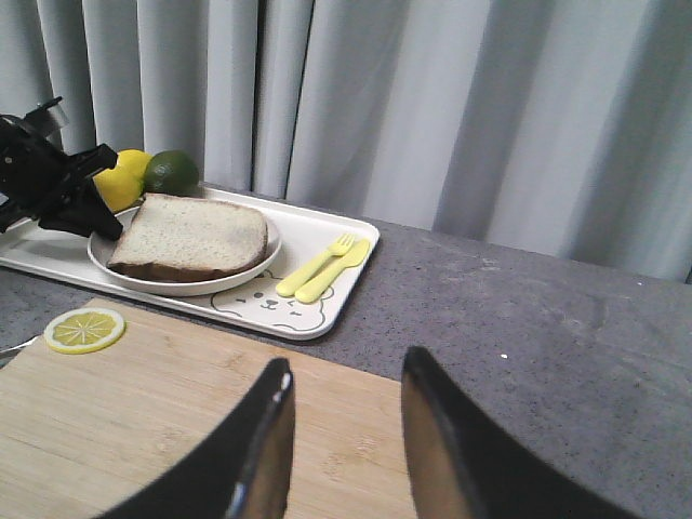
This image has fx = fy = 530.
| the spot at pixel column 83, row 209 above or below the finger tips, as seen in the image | above |
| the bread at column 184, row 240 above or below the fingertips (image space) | above |
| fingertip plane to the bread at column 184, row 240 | 40 cm |
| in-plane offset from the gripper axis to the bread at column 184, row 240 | left: 16 cm / down: 11 cm |
